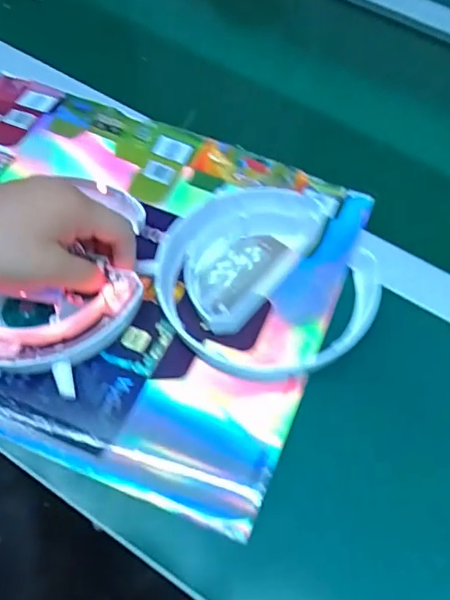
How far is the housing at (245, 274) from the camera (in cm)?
37.9
